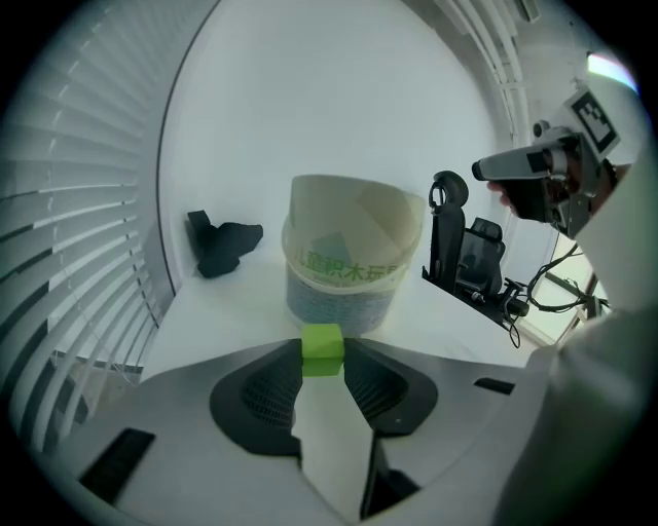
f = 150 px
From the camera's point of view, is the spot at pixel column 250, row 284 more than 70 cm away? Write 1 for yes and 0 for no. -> 0
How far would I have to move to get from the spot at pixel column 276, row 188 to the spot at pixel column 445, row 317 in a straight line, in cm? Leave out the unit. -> 60.9
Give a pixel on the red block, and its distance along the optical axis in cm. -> can't see any red block
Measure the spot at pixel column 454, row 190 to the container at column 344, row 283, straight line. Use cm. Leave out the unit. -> 72.3
